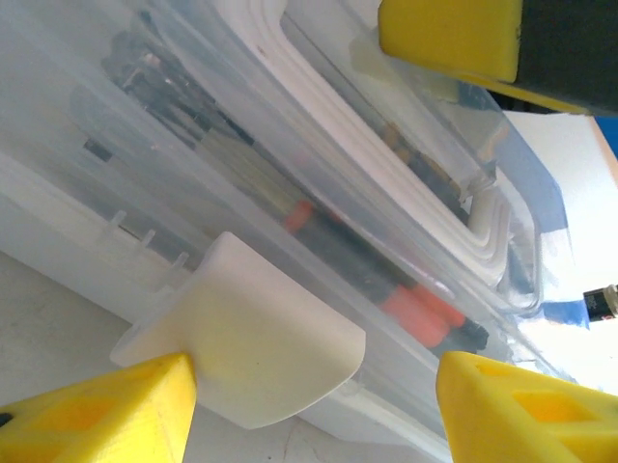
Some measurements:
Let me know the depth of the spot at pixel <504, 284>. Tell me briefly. Approximately 12.4 cm.
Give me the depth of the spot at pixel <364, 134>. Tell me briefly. 10.1 cm from the camera.
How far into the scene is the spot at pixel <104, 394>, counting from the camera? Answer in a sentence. The camera is 7.1 cm from the spot at pixel <104, 394>.
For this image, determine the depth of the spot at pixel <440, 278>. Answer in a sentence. I'd say 11.0 cm.
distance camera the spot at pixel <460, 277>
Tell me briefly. 11.1 cm.
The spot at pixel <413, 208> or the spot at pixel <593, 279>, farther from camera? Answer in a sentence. The spot at pixel <593, 279> is deeper.
